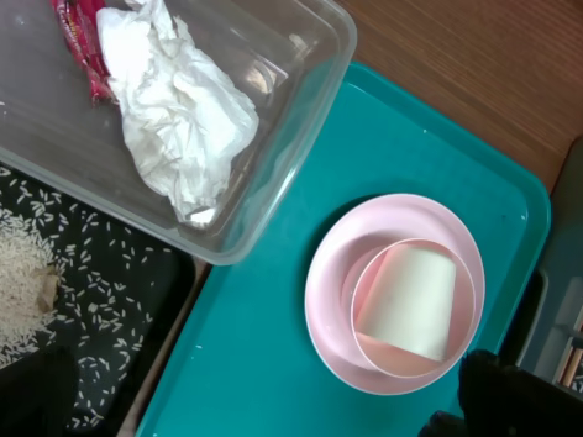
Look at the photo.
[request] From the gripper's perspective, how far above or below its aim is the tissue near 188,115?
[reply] up by 1.3 cm
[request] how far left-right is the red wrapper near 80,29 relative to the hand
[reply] left by 13.0 cm
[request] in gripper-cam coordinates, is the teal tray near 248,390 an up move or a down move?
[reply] down
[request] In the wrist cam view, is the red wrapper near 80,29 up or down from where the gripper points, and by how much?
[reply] up by 7.2 cm
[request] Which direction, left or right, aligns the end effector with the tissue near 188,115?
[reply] left
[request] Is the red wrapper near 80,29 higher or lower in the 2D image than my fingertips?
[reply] higher
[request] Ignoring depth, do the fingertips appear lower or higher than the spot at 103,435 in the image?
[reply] higher
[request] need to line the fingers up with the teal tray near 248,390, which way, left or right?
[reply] left
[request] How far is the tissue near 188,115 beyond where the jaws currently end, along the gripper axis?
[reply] 23.4 cm
